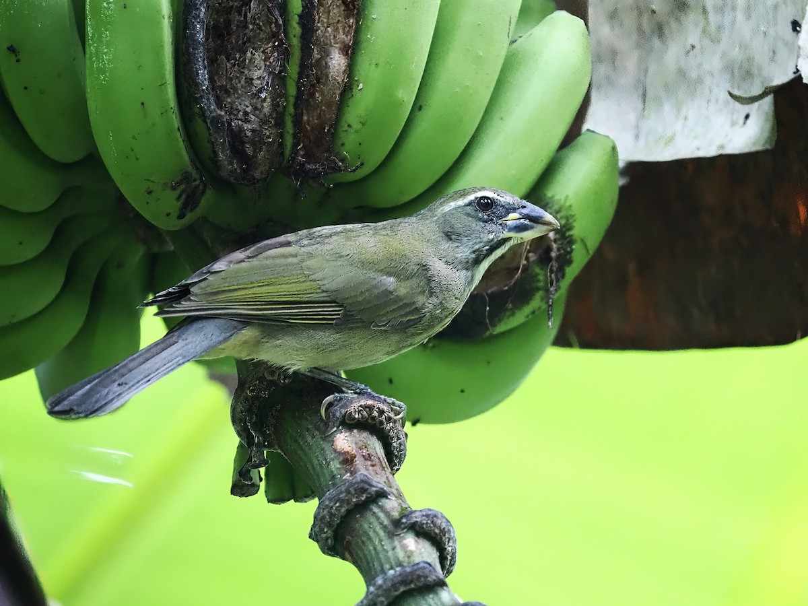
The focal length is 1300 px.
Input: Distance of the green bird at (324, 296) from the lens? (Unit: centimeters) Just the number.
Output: 48.2
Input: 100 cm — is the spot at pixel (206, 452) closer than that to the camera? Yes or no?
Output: yes
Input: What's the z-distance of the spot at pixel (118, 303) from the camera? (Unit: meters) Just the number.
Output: 0.577
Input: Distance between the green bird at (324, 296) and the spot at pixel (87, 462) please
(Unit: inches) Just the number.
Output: 9.5
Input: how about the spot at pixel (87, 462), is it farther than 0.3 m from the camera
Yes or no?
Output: yes
